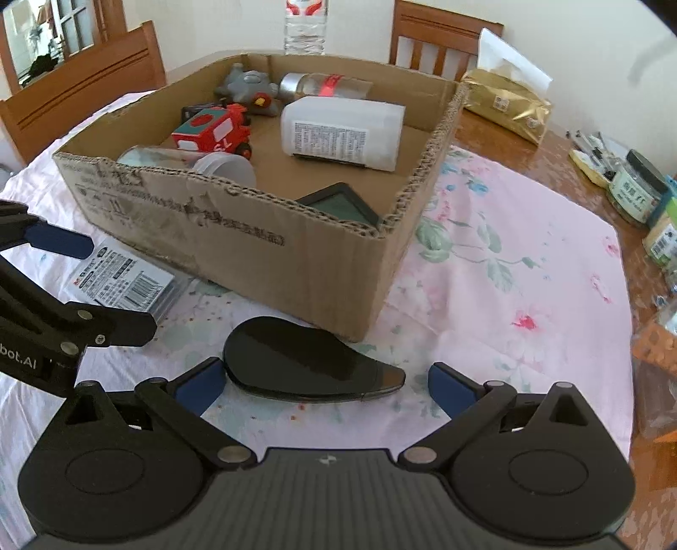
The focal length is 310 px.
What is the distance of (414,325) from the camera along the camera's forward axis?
167 millimetres

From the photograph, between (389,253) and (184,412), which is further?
(389,253)

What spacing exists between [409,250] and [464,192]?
0.095 m

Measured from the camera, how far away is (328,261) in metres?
0.110

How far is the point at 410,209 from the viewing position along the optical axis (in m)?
0.115

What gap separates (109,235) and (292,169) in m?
0.154

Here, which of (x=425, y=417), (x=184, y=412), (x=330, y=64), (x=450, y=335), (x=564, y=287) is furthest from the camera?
(x=330, y=64)

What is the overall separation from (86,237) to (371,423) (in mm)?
221

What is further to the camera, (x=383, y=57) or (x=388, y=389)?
(x=383, y=57)

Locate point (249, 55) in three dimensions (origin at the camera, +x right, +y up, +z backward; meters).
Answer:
(-0.089, 0.270, -0.281)

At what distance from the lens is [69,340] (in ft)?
0.259

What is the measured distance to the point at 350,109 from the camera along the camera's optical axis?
0.641ft

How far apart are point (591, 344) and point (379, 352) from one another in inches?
6.15

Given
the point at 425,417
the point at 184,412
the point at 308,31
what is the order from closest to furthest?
the point at 184,412
the point at 425,417
the point at 308,31

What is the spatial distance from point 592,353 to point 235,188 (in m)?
0.232

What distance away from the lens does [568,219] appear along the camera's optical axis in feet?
0.760

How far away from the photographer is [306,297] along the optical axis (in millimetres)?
134

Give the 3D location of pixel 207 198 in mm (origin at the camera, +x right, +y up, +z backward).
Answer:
(-46, 35, -113)

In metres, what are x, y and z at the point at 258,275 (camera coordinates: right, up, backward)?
(-0.031, 0.007, -0.139)

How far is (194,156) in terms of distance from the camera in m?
0.151

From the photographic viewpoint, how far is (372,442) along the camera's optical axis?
132 mm

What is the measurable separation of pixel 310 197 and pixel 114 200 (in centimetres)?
12.2

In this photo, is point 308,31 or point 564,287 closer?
point 564,287
